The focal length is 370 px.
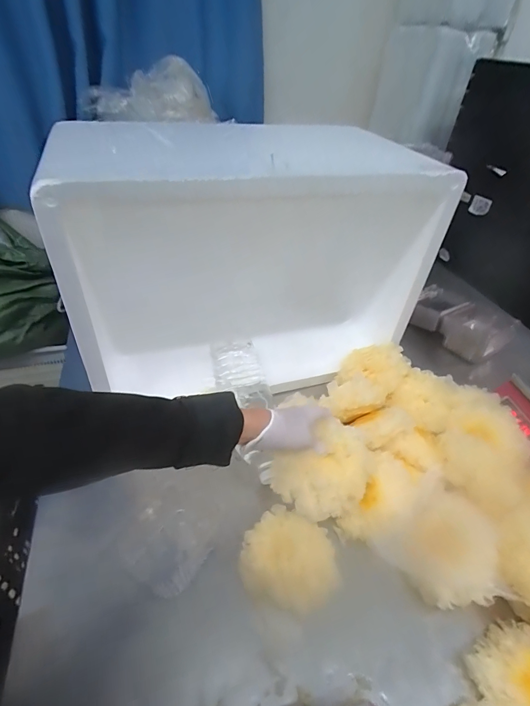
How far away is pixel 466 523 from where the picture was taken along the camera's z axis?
0.484 m

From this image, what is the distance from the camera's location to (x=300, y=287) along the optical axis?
2.873 ft

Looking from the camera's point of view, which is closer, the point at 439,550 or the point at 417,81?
the point at 439,550

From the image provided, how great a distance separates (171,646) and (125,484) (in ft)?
0.668

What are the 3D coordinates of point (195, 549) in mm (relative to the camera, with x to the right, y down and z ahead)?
(-94, 267, 503)

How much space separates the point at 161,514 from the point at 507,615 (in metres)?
0.460

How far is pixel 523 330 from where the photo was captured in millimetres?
821

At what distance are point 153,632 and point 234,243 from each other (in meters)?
0.655

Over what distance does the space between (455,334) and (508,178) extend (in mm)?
572

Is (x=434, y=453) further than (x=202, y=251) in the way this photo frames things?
No

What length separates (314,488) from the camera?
1.519 feet

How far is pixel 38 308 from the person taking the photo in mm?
1415

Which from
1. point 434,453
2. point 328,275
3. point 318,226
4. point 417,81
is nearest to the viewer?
point 434,453

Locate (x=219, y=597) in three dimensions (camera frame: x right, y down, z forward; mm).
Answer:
(-57, 307, 466)

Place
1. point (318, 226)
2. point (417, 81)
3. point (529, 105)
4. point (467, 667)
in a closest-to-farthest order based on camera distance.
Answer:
point (467, 667)
point (318, 226)
point (529, 105)
point (417, 81)

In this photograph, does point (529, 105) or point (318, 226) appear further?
point (529, 105)

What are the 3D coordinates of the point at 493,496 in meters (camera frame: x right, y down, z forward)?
(0.311, 0.195, 0.506)

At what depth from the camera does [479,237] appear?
45.57 inches

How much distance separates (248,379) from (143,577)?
1.133ft

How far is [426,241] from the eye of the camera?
0.602m

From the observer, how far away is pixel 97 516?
20.19 inches

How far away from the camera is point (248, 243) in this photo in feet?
2.548

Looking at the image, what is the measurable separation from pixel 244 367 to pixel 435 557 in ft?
1.343
